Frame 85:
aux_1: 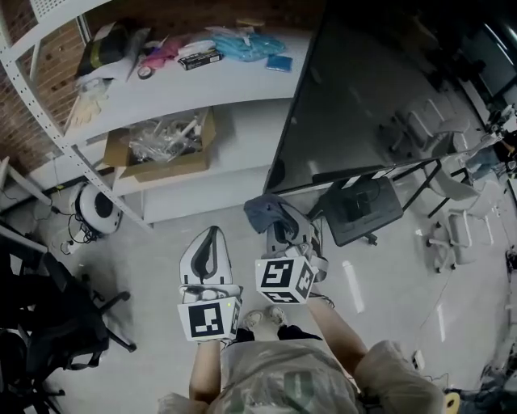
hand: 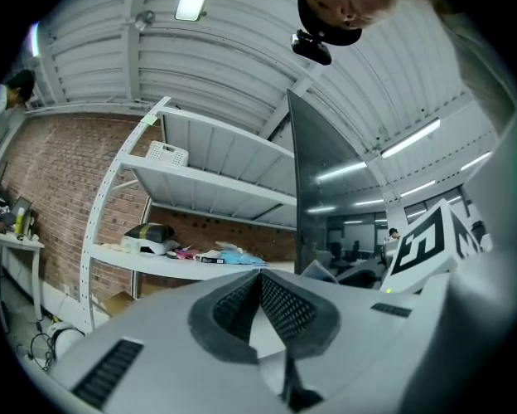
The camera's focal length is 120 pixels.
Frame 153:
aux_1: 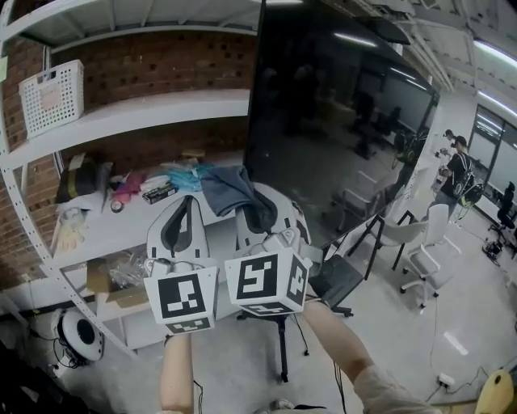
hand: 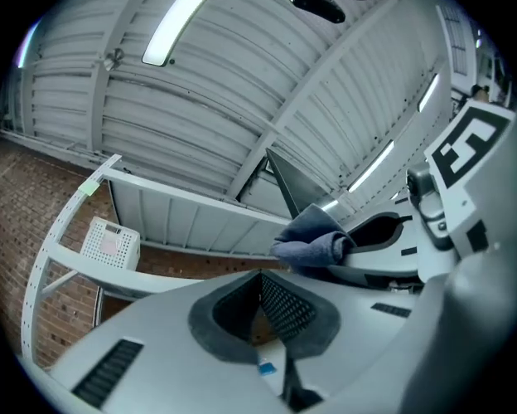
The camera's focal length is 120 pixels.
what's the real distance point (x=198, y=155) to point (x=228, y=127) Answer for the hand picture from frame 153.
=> About 0.51 m, straight-line.
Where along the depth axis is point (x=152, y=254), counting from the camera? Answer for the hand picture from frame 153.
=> Point (x=152, y=254) sits about 0.79 m away.
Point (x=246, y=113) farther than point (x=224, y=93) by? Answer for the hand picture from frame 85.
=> 0.28 m farther.
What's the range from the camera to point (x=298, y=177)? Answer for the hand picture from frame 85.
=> 0.26 m.
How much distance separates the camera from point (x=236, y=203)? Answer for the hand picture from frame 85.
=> Its depth is about 0.90 m.
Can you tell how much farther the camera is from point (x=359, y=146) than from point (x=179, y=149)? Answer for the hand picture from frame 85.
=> 1.17 m behind.
